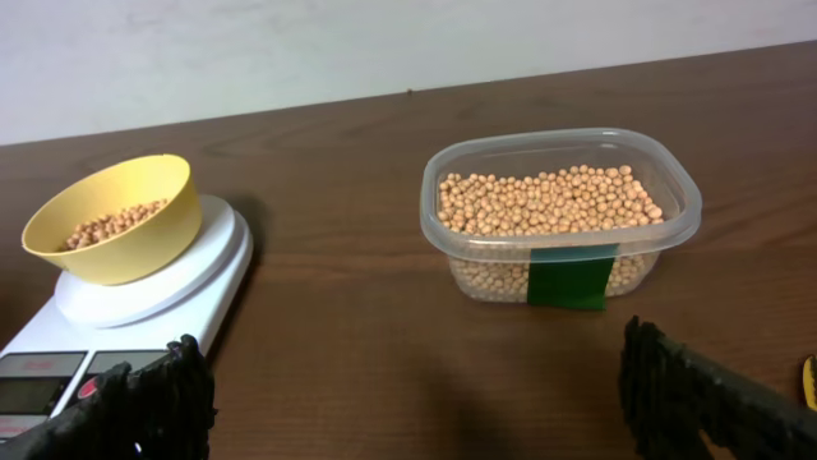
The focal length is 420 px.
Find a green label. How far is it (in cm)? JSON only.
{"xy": [566, 283], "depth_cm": 24.9}
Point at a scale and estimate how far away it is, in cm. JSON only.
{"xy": [100, 326], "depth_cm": 29.0}
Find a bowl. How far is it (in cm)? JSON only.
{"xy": [151, 178], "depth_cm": 34.9}
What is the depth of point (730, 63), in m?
0.507
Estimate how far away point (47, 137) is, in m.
0.655
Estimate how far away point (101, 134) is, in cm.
64.6
